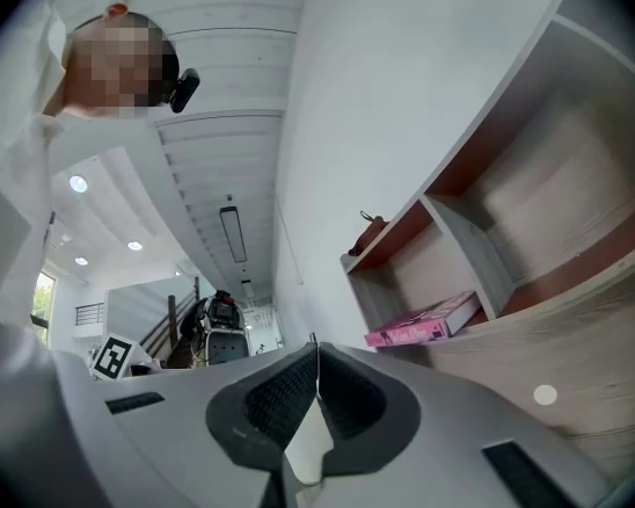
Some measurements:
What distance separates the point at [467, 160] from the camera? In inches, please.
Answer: 7.7
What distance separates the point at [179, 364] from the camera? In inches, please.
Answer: 104.7
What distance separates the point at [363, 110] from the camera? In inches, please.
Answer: 19.5
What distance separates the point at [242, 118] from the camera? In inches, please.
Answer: 51.5
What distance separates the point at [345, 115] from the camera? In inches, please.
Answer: 23.0
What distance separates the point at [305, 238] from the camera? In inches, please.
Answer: 50.9
